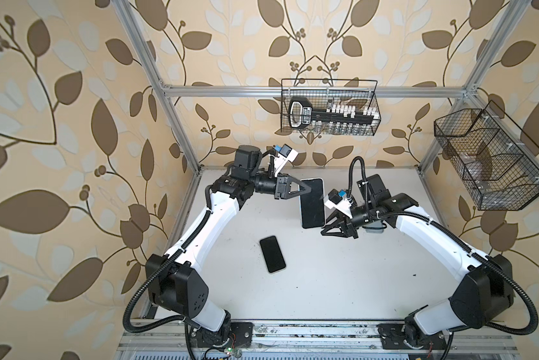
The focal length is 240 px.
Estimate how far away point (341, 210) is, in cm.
66.0
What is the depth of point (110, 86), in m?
0.690
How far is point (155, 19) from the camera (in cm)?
77.2
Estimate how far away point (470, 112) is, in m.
0.932
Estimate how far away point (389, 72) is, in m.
0.887
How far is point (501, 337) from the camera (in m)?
0.760
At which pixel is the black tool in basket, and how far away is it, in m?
(302, 113), 0.848 m
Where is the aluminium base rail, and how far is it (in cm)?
(349, 336), 76.0 cm
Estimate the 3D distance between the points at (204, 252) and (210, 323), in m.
0.246
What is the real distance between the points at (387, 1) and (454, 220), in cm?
86.7
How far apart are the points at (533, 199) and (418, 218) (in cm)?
39.7
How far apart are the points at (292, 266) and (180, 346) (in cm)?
42.7
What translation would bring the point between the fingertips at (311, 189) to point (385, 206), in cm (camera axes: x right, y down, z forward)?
17.8, 4.0, -8.7
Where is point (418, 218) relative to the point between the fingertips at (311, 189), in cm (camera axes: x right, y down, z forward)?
23.1, 6.5, -13.9
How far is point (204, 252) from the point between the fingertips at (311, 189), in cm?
32.5
